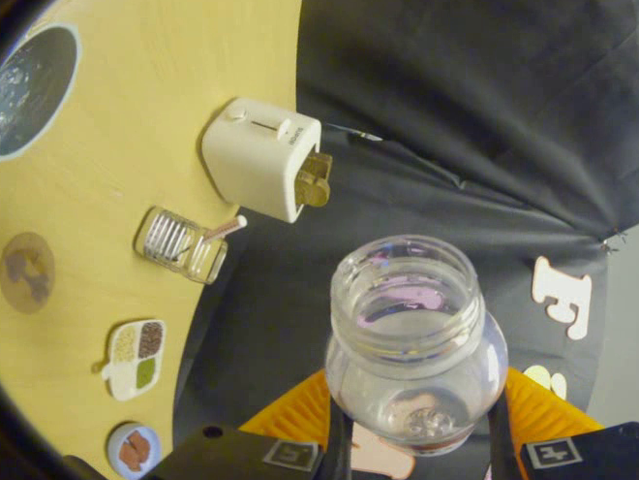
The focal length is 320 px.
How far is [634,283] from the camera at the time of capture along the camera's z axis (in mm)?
820

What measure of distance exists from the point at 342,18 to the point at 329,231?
2.118ft

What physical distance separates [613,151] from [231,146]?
95.0 centimetres

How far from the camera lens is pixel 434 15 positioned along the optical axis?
1.573ft

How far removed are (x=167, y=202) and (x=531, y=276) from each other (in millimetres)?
1030

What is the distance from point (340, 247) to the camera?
34.75 inches

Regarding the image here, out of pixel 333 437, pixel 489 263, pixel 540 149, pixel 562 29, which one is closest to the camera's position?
pixel 333 437

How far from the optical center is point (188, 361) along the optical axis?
0.719 metres

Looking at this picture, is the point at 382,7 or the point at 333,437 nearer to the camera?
the point at 333,437

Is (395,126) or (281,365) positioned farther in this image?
(395,126)

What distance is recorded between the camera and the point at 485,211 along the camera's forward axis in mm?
953

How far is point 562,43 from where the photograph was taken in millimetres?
391

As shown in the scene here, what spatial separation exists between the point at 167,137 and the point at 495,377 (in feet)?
1.505

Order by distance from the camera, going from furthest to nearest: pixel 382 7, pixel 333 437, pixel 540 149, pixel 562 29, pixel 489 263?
pixel 489 263
pixel 540 149
pixel 382 7
pixel 562 29
pixel 333 437

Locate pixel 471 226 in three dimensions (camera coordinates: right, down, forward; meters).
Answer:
(0.478, -0.051, 0.927)

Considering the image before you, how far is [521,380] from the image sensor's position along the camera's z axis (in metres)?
0.096

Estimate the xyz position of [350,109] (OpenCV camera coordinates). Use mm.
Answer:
(68, -437, 862)

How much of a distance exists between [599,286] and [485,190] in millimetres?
666

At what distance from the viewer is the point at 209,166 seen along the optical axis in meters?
0.512

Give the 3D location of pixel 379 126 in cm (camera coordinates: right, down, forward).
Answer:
(15.9, -38.9, 88.7)

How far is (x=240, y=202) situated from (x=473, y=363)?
57.6 cm

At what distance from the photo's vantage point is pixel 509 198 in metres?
0.962

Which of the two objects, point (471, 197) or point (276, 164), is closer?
point (276, 164)
